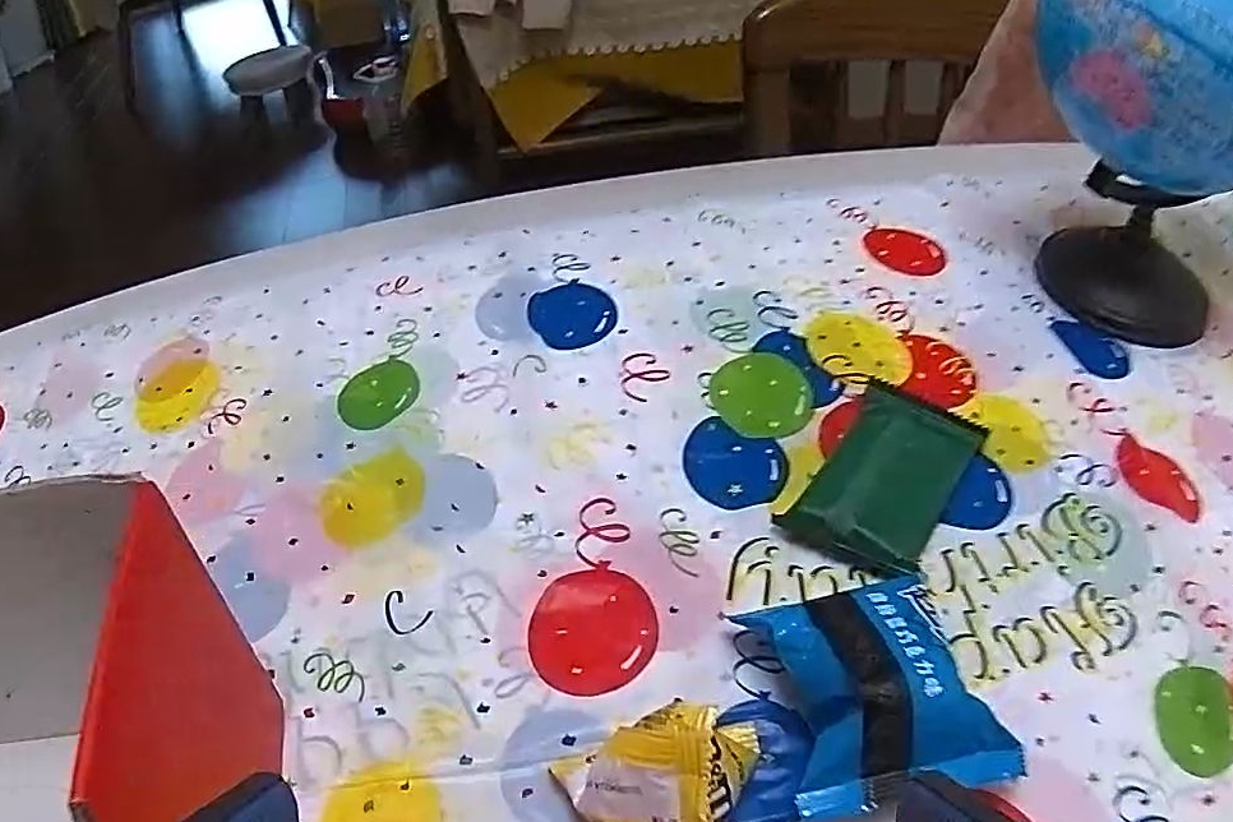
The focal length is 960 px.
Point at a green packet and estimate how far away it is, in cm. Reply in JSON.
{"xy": [878, 475], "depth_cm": 33.9}
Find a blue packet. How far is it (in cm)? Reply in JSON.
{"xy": [871, 706], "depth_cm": 24.8}
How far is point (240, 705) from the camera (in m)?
0.259
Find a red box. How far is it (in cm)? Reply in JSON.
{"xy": [170, 672], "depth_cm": 21.6}
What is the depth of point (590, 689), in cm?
30.1
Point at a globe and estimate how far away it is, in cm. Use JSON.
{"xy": [1178, 46], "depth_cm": 28.3}
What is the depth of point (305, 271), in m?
0.482
